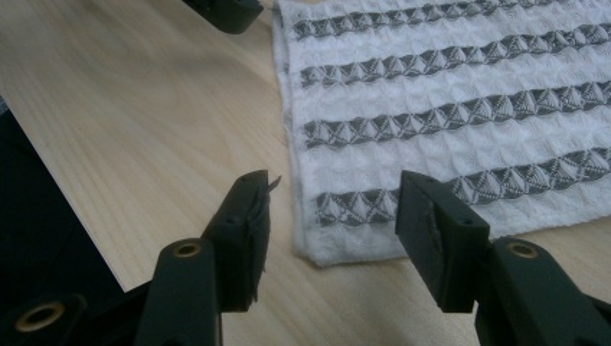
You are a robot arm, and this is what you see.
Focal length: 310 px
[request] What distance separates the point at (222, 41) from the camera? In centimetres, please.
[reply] 17.9 centimetres
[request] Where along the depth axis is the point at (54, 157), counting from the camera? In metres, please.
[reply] 0.150 metres
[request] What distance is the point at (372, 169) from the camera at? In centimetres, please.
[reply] 13.4 centimetres
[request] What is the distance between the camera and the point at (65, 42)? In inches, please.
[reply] 7.4 inches
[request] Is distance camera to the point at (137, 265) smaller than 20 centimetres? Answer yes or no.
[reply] yes
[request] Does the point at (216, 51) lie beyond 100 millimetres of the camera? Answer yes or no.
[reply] yes
